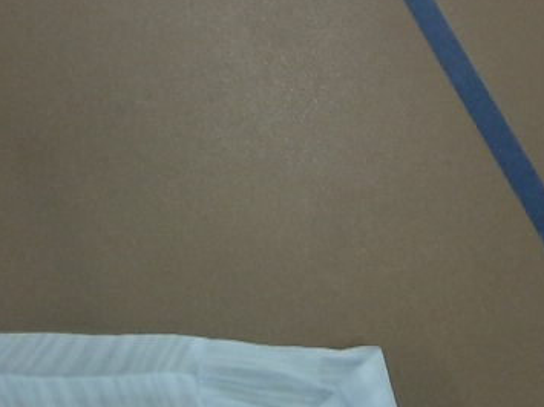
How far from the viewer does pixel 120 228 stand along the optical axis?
0.225 m

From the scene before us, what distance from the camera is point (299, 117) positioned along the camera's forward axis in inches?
9.26

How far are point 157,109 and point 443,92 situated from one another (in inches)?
3.80

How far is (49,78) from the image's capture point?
244 millimetres

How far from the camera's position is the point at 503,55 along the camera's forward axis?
0.788 ft

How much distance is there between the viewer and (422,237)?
0.719 feet

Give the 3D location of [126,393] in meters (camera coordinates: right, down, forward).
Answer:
(-0.041, 0.054, 0.206)

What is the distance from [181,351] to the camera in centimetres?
20.9

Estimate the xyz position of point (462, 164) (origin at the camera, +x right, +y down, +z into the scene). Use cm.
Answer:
(6.2, -1.3, 22.7)

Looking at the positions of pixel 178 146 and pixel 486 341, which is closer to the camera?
pixel 486 341

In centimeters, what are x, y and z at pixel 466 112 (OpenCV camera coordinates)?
(6.5, -3.1, 23.3)

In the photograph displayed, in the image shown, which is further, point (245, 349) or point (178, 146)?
point (178, 146)

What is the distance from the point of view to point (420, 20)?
24.6 cm

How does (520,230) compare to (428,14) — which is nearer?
(520,230)

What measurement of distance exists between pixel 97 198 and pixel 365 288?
89 mm

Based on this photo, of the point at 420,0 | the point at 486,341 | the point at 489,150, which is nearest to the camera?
the point at 486,341

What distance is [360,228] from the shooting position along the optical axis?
0.221m

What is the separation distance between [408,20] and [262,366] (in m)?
0.129

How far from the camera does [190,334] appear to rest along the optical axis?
0.697 ft

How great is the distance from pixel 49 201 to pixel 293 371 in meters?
0.093

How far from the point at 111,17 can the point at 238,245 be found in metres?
0.095

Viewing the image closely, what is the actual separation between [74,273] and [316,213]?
0.248 ft

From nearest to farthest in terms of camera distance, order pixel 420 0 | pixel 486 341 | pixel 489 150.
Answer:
1. pixel 486 341
2. pixel 489 150
3. pixel 420 0
